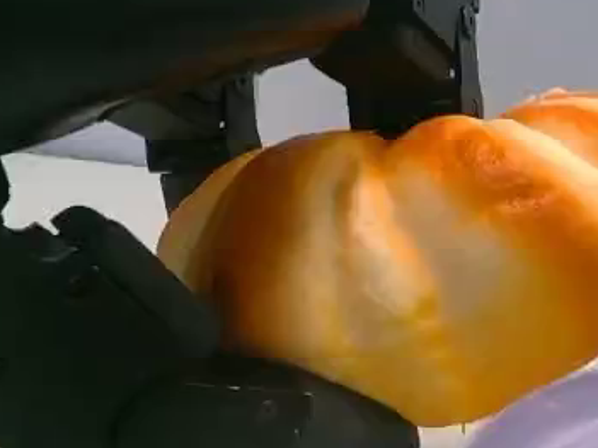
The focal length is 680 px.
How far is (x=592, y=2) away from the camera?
37.7 centimetres

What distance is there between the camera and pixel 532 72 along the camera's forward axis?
1.324 feet

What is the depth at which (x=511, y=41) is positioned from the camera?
0.398 metres

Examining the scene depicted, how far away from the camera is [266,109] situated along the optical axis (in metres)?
0.457

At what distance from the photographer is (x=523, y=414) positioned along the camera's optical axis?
24.2 centimetres

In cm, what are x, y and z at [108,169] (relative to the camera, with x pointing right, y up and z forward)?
(-13.2, 3.9, 48.4)

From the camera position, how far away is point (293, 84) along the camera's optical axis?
44.4 cm

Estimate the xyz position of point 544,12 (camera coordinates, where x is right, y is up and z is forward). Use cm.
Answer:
(14.7, 12.8, 38.6)

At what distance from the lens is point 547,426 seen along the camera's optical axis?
0.795ft

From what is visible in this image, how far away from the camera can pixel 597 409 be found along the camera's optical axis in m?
0.249

